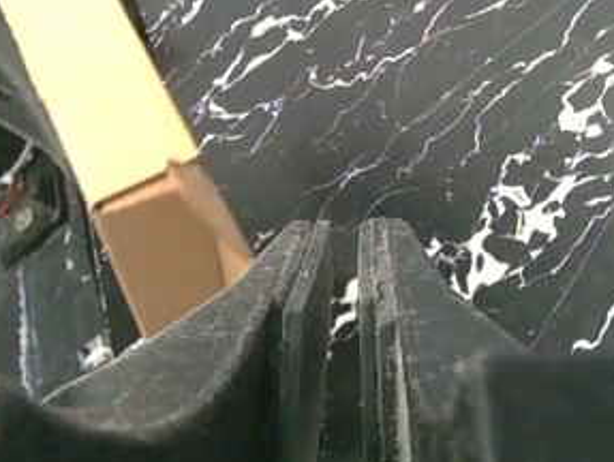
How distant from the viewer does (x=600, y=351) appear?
0.347 m

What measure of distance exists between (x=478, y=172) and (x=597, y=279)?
8.8cm

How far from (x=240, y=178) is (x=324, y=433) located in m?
0.176

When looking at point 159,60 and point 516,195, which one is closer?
point 516,195

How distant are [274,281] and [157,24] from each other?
583 millimetres

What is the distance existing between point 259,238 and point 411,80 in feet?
0.421

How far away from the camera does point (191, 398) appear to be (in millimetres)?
72

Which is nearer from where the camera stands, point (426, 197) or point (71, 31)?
point (71, 31)

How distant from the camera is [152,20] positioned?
66.6 centimetres

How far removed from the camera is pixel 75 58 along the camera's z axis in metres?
0.244

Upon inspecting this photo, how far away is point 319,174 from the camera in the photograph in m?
0.487

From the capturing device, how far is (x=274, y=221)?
19.64 inches

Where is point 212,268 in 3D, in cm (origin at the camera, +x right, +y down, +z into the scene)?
(-2.5, 1.0, 23.5)

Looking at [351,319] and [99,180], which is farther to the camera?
[351,319]

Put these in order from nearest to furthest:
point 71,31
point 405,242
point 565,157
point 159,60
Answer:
point 405,242 → point 71,31 → point 565,157 → point 159,60

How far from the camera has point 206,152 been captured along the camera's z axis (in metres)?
0.561

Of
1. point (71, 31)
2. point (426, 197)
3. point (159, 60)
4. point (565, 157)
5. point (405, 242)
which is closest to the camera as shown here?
point (405, 242)

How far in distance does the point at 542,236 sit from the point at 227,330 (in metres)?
0.311

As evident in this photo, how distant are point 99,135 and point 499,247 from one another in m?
0.222

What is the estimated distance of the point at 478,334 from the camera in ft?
0.298

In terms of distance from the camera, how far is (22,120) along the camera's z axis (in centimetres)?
36.9

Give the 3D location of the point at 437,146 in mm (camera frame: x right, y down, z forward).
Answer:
(69, -45, 439)

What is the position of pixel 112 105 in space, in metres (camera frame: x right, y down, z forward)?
(-0.054, -0.035, 0.236)
